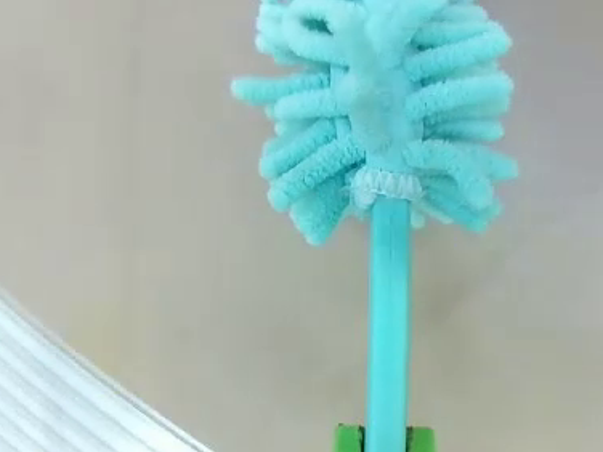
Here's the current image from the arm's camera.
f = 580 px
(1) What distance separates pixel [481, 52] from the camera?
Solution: ~128mm
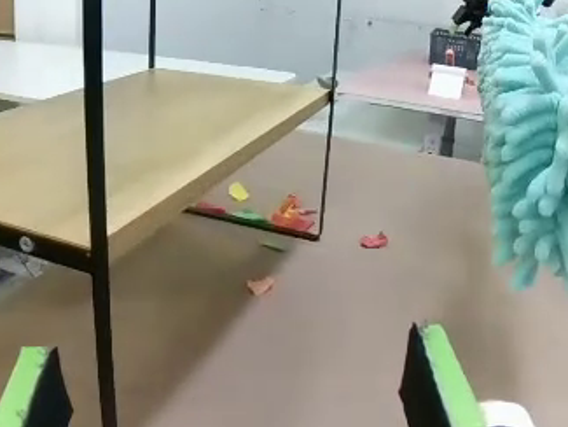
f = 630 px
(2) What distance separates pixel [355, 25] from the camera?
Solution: ~3435mm
